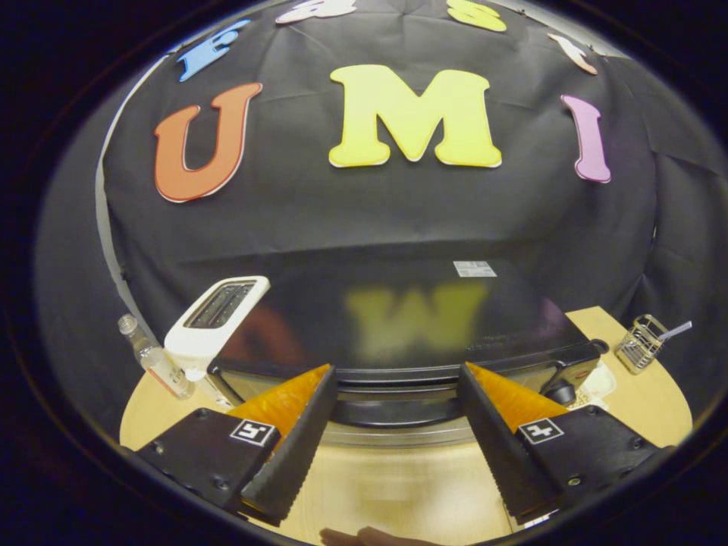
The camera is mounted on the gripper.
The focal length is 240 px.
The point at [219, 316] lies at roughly 290 millimetres from the camera.
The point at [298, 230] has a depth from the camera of 460 millimetres.
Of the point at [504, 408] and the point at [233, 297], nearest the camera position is the point at [504, 408].
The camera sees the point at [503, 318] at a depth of 184 millimetres.
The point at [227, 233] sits 456 millimetres from the camera.
